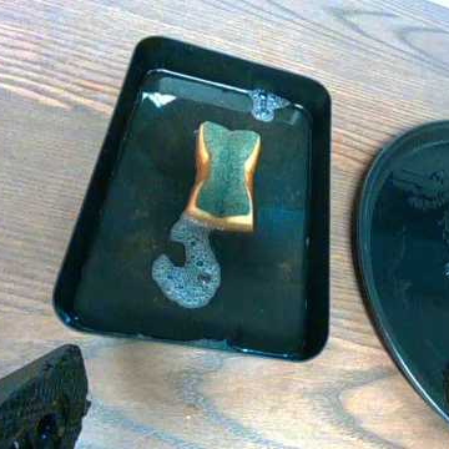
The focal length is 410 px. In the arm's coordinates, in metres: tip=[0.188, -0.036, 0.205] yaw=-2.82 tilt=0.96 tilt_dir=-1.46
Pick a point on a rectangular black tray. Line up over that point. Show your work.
Rectangular black tray: at (190, 85)
Spot straight below the gripper: (175, 408)
Offset right in the image ≈ -0.018 m (measured in the arm's xy plane; from this camera angle, the point appears right of the landing spot)
Offset up in the image ≈ 0.287 m
Image right, in the arm's axes = (cos(yaw), sin(yaw)) = (cos(-2.82), sin(-2.82)) = (-0.949, -0.316)
Image up, in the arm's axes = (-sin(yaw), cos(yaw)) = (0.316, -0.949)
Move = offset right * image right + offset up * image up = -0.018 * (-0.949, -0.316) + 0.287 * (0.316, -0.949) = (0.108, -0.267) m
Goal = tip + move = (0.188, -0.036) + (0.108, -0.267) = (0.296, -0.303) m
Distance to move = sqrt(0.108^2 + (-0.267)^2) = 0.288 m
Lined up already (within 0.02 m)? 0.288 >= 0.02, so no
